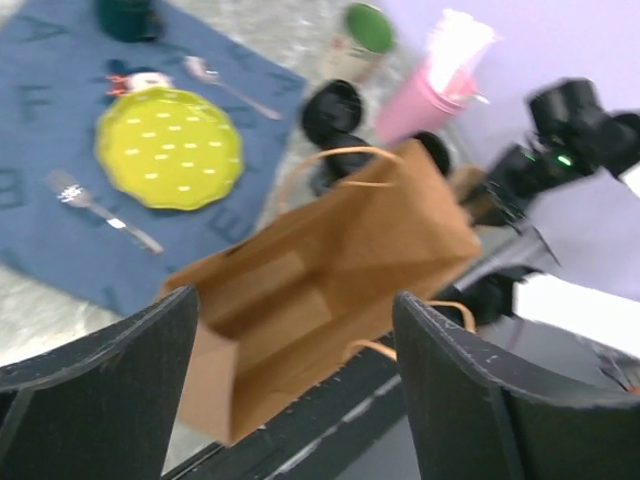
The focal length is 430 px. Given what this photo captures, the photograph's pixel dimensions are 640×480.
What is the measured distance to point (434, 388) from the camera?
3.87 inches

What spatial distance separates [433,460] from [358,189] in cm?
32.3

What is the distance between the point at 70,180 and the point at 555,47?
31.07 inches

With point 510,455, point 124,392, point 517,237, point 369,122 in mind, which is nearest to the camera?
point 510,455

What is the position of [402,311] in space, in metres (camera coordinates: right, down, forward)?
(0.025, 0.022, 0.132)

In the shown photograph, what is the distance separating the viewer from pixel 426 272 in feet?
1.401

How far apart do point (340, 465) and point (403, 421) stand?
0.120 meters

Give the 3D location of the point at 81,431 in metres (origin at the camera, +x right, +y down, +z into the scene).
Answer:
(-0.042, 0.034, 0.073)

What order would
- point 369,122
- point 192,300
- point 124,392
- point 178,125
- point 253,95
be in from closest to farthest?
1. point 124,392
2. point 192,300
3. point 178,125
4. point 253,95
5. point 369,122

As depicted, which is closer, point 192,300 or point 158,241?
point 192,300

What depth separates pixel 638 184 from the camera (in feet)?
1.513

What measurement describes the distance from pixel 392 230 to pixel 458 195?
28.8 cm

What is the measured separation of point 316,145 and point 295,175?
3.12 inches

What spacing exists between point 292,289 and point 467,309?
28.9 centimetres

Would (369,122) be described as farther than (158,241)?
Yes

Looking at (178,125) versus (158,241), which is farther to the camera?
(178,125)

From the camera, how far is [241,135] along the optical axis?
26.71 inches

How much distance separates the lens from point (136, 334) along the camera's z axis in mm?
97

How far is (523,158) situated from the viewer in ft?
1.939

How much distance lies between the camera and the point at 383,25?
2.476ft

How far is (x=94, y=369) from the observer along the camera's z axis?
0.078 meters

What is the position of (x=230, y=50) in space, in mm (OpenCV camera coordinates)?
(-151, -320, 725)

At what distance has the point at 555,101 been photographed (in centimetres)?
52.1
